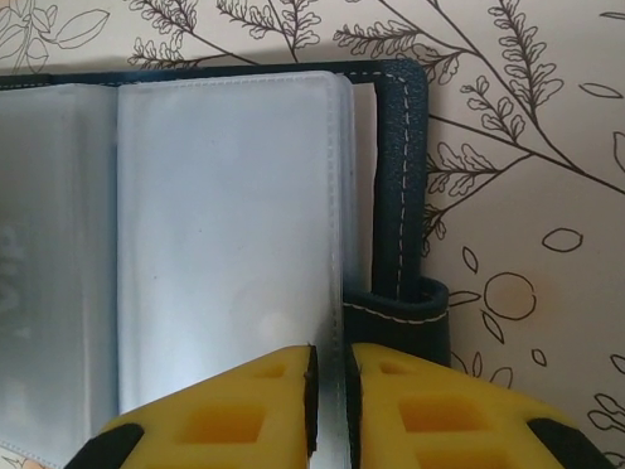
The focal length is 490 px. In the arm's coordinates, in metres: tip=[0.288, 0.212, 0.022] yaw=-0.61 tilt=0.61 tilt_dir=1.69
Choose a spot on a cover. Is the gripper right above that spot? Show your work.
Cover: at (398, 168)
Going straight down, the gripper lands at: (332, 367)
Gap right in the picture ≈ 0.012 m
Gap up in the picture ≈ 0.037 m
Picture right, in the arm's axes = (cos(yaw), sin(yaw)) = (cos(-0.61), sin(-0.61)) = (0.820, -0.573)
Picture up, in the arm's axes = (-sin(yaw), cos(yaw)) = (0.573, 0.820)
Move = gap right * picture right + gap up * picture up = 0.012 * (0.820, -0.573) + 0.037 * (0.573, 0.820) = (0.031, 0.023) m
New position = tip + move = (0.288, 0.212) + (0.031, 0.023) = (0.319, 0.235) m
Length of the move = sqrt(0.031^2 + 0.023^2) = 0.039 m
Lined up (within 0.02 m)? 0.039 >= 0.02, so no
